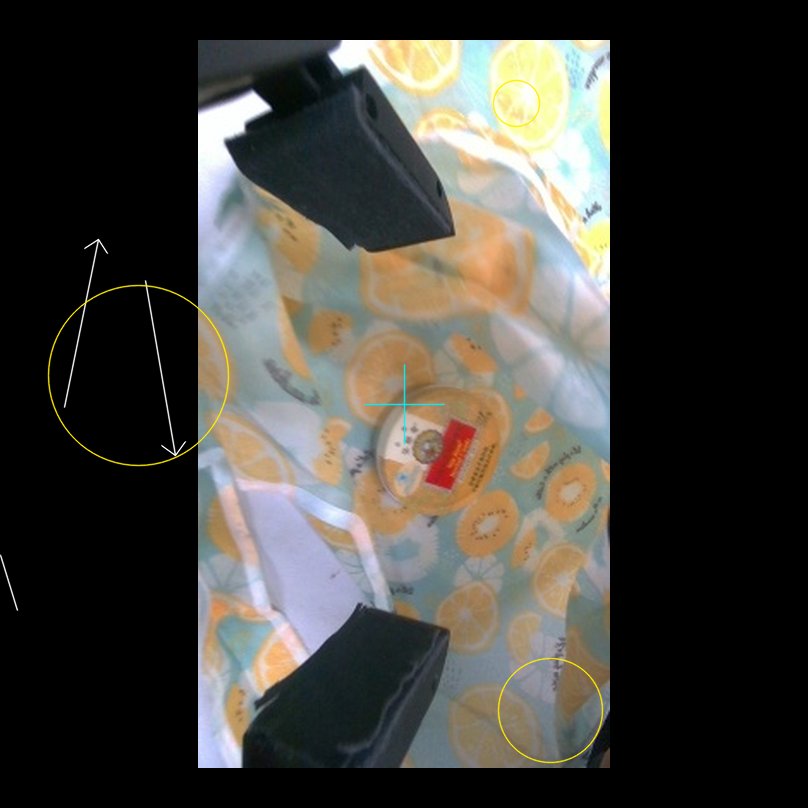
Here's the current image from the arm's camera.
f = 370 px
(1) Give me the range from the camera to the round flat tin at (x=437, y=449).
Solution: About 19.6 cm
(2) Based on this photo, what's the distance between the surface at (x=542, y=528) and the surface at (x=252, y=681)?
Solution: About 20.4 cm
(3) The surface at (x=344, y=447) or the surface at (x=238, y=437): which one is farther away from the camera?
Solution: The surface at (x=344, y=447)
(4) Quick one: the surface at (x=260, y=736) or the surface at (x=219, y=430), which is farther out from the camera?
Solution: The surface at (x=219, y=430)
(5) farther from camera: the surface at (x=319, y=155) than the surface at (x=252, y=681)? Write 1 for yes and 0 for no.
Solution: 0
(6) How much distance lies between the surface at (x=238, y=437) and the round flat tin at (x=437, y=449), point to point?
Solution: About 9.9 cm
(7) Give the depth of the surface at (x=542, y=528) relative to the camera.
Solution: About 26.6 cm
